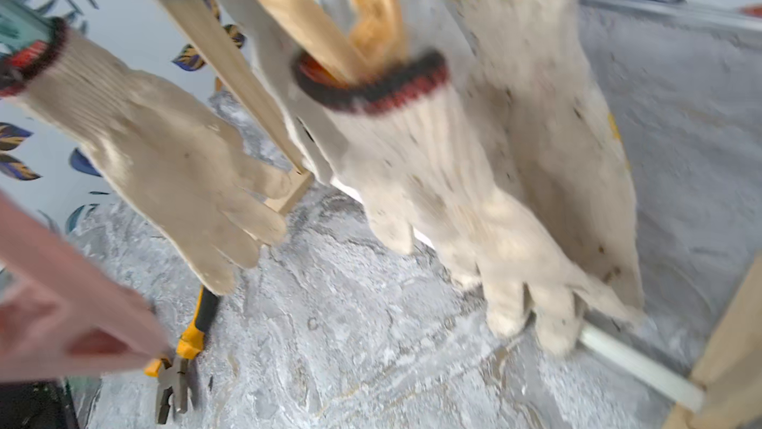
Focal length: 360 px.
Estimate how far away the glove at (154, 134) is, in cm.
26.1
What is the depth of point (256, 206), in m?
0.361
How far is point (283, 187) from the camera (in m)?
0.419
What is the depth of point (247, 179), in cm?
35.2
